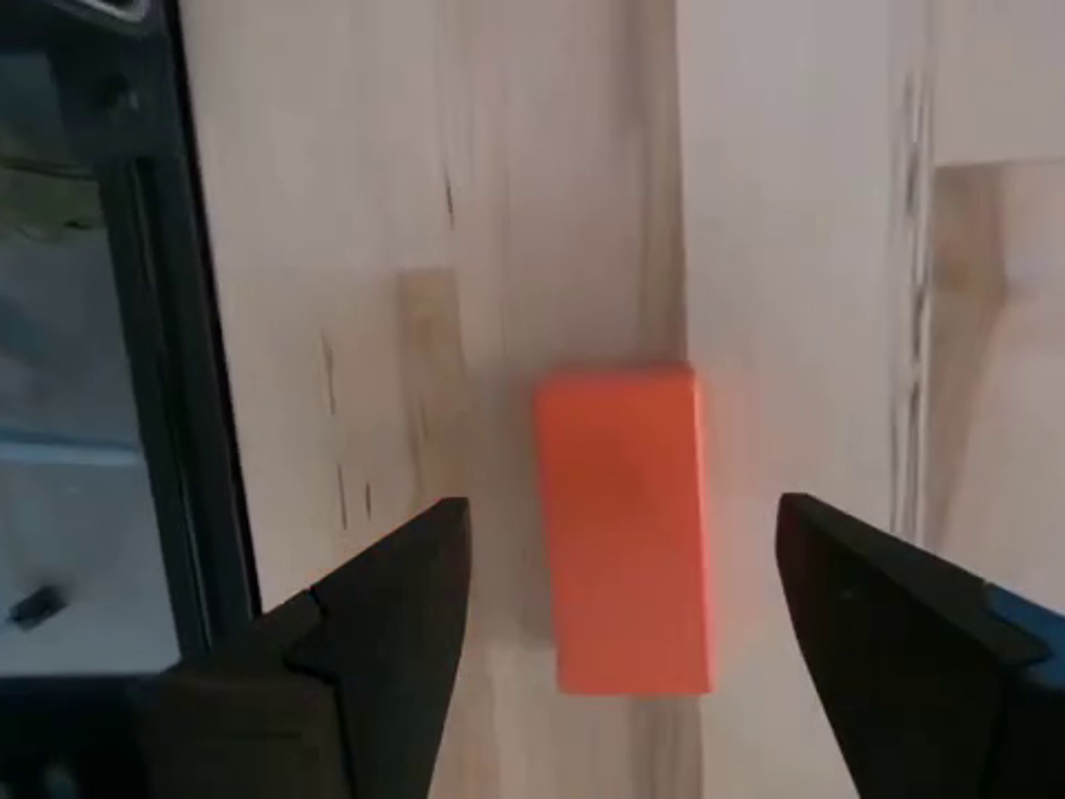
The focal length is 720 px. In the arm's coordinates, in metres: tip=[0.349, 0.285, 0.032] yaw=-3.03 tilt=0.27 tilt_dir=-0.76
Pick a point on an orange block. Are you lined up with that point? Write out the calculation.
Orange block: pixel (617, 529)
Going straight down, the gripper lands at: (642, 490)
Gap right in the picture ≈ -0.005 m
Gap up in the picture ≈ -0.008 m
Picture right, in the arm's axes = (cos(yaw), sin(yaw)) = (cos(-3.03), sin(-3.03)) = (-0.994, -0.111)
Picture up, in the arm's axes = (-sin(yaw), cos(yaw)) = (0.111, -0.994)
Move = gap right × picture right + gap up × picture up = -0.005 × (-0.994, -0.111) + (-0.008) × (0.111, -0.994) = (0.004, 0.009) m
Goal = tip + move = (0.349, 0.285) + (0.004, 0.009) = (0.353, 0.294) m
Length of the move = √(0.004² + 0.009²) = 0.010 m
Lined up (within 0.02 m)? 0.010 < 0.02, so yes
